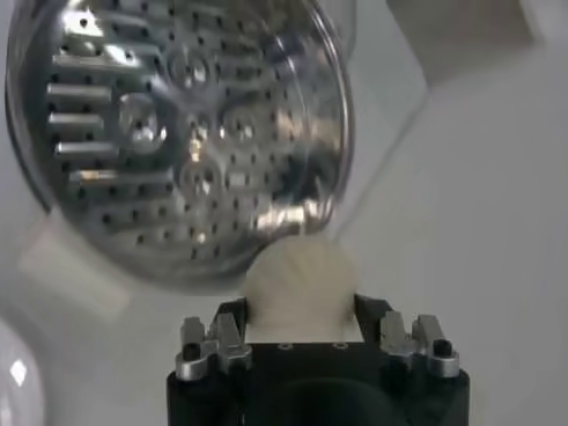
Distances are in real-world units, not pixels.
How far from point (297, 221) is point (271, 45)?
0.196m

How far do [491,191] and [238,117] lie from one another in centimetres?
39.0

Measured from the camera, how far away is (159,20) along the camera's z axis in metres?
0.354

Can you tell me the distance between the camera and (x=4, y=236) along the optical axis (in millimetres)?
407

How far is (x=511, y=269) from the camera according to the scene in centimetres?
45.6

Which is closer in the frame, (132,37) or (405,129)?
(132,37)

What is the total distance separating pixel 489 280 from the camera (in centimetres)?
46.2

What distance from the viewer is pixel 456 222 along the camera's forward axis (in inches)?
21.76

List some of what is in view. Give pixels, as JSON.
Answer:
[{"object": "cream bun", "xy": [301, 278]}]

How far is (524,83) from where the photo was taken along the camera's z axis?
0.674m

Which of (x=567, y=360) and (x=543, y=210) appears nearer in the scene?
(x=567, y=360)

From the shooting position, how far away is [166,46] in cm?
35.7

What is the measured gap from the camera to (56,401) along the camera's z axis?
43.6 centimetres

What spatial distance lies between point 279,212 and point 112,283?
0.188 m

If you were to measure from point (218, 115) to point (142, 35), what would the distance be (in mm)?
97

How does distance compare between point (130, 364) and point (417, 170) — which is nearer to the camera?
point (130, 364)

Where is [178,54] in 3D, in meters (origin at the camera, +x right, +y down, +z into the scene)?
(-0.100, -0.150, 0.364)

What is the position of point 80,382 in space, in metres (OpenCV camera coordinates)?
(-0.244, 0.203, 0.451)
